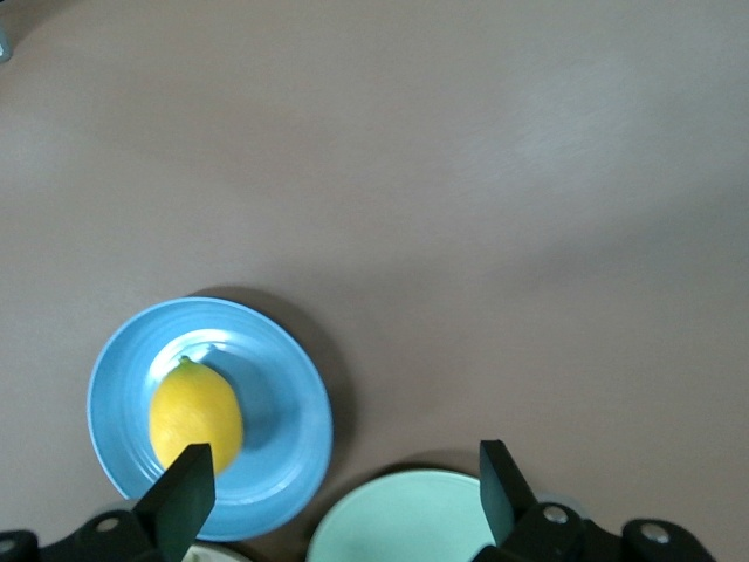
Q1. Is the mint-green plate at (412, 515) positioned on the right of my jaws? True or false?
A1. True.

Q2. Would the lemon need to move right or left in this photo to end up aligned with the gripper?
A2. Right.

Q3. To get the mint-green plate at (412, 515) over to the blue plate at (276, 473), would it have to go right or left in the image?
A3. Left.

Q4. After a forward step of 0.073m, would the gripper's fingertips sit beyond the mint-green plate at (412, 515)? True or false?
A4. False.

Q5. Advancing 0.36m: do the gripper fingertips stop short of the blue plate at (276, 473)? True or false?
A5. False.

